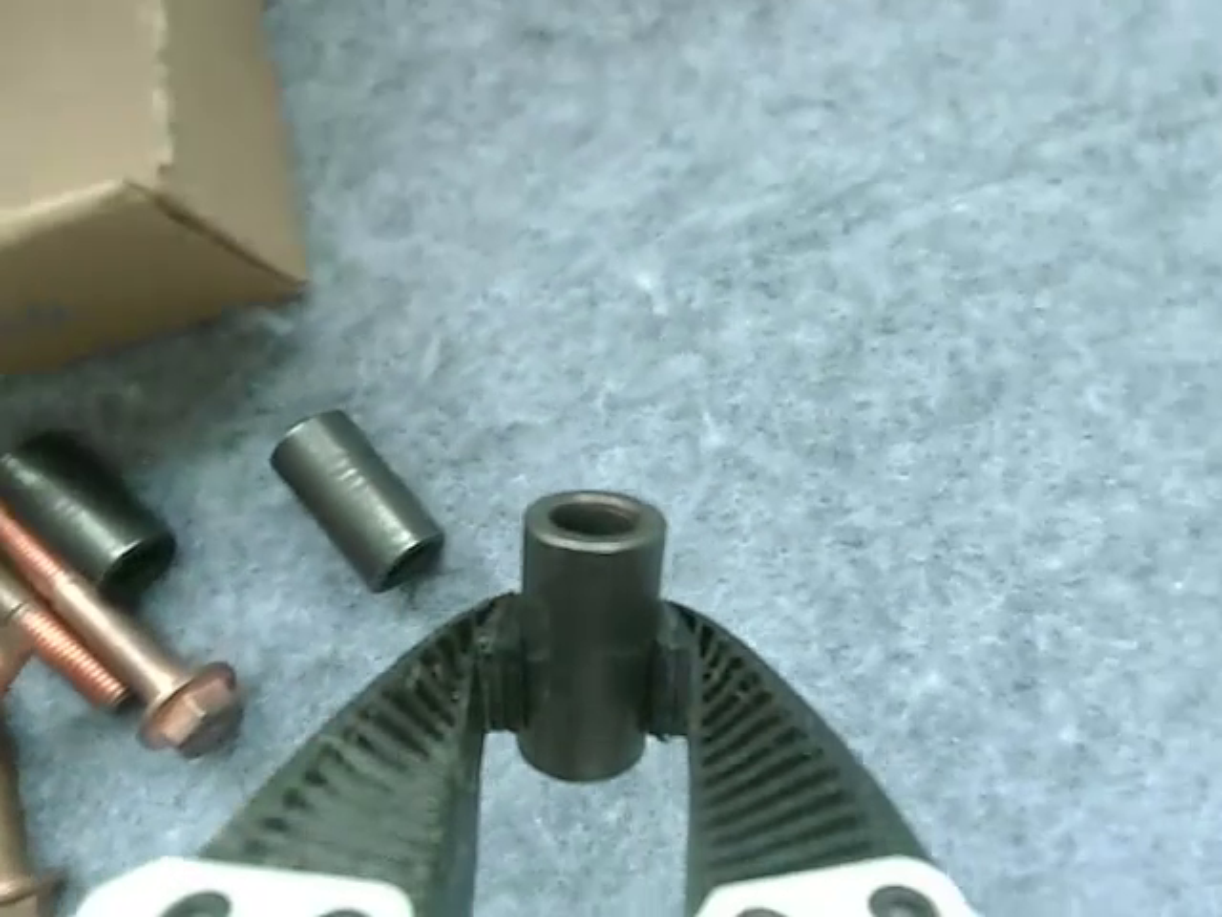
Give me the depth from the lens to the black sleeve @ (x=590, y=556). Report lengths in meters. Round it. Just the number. 0.10
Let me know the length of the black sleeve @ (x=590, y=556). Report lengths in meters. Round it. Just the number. 0.04
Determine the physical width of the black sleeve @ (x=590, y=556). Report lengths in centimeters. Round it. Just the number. 2
